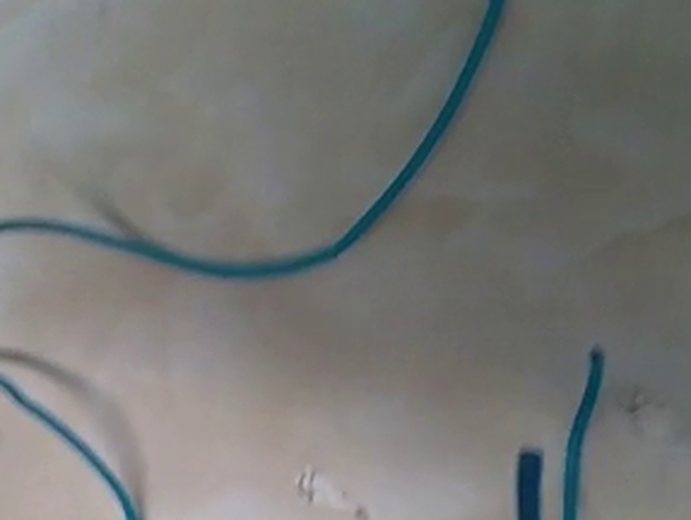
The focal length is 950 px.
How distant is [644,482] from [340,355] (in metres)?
0.049

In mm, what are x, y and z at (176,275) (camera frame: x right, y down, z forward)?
(-29, 3, 163)

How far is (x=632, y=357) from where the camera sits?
148 mm

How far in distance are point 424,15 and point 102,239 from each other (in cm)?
6.6

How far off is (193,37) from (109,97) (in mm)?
19

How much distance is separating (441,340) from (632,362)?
1.08 inches

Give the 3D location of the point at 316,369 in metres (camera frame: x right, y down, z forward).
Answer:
(-0.005, 0.018, 0.158)

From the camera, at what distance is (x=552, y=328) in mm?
150

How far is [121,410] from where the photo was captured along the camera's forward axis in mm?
166

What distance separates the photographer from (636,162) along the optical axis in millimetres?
148

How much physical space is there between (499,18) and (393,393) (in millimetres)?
60

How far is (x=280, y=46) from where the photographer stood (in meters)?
0.159

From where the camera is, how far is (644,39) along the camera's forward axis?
0.148 m

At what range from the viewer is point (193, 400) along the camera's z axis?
16.3cm

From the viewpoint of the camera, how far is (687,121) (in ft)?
0.480

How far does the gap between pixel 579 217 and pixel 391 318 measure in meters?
0.032

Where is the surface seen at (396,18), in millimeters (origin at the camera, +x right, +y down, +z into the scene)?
(7, -38, 155)

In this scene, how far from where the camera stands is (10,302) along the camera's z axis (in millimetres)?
171
